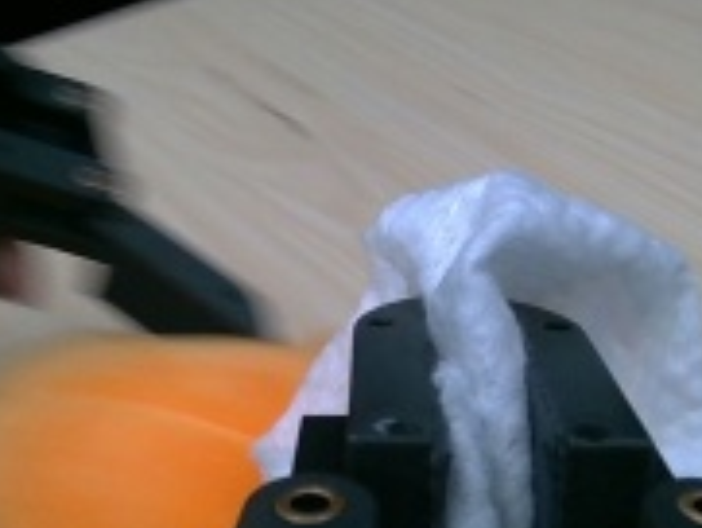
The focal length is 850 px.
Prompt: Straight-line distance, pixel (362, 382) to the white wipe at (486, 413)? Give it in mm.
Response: ~14 mm

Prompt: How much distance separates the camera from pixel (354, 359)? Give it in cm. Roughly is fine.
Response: ~9 cm

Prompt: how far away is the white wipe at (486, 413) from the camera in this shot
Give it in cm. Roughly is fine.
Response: ~9 cm

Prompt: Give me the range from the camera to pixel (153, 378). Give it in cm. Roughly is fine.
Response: ~13 cm

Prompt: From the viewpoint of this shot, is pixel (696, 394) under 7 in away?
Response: yes

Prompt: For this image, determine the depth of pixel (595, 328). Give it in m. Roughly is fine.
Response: ~0.12 m

